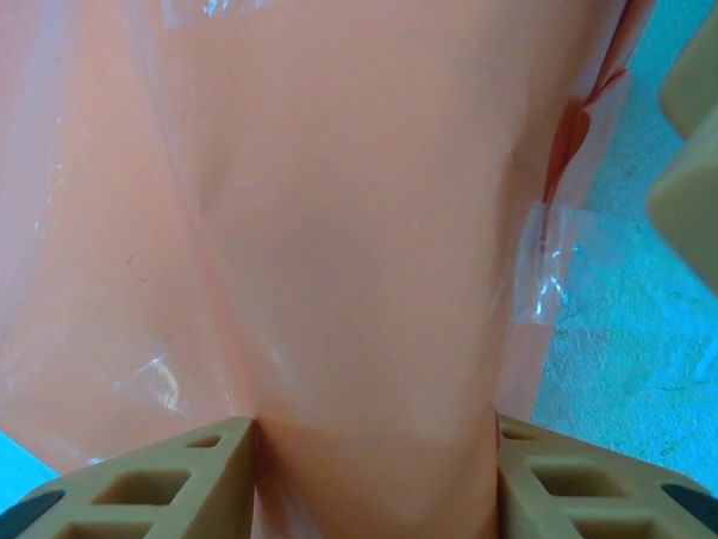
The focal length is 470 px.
Estimate the camera's range to the paper located at 359,220. Answer in meters. Format: JSON -> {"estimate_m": 0.077}
Estimate the camera's range to the spot at 241,252. Answer in meters. Format: JSON -> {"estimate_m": 0.084}
Estimate the camera's range to the spot at 163,57. Answer in meters. Format: JSON -> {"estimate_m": 0.102}
Estimate the camera's range to the spot at 712,106. Answer in meters. Format: JSON -> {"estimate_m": 0.066}
Estimate the camera's range to the spot at 435,462. Answer in meters. Format: JSON -> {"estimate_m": 0.068}
